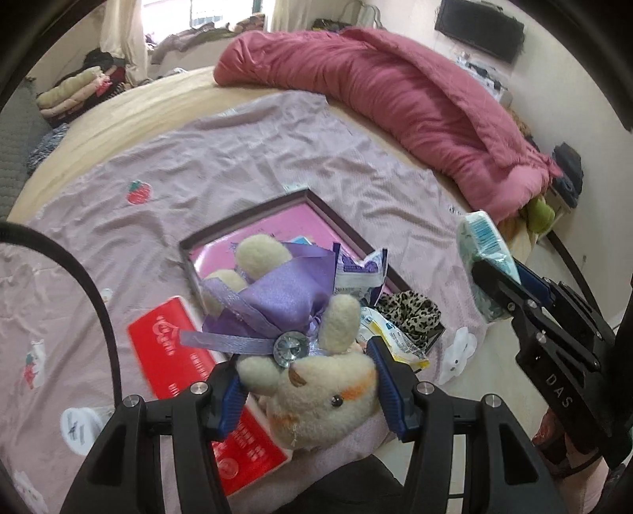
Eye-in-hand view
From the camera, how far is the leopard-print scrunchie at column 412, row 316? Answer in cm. Roughly 27.8 centimeters from the viewpoint.
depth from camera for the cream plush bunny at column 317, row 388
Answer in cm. 8.4 centimeters or so.
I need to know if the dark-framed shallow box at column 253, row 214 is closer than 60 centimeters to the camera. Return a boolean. True
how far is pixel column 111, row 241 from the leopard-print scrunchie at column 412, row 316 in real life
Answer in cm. Estimated: 49.3 centimeters.
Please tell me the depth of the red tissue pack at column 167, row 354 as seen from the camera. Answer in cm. 17.5 centimeters, roughly.
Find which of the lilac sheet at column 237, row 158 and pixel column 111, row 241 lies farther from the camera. The lilac sheet at column 237, row 158, it's more distant.
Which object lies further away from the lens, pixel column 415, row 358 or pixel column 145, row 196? The more distant is pixel column 145, row 196.
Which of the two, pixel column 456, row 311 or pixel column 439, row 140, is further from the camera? Pixel column 439, row 140.
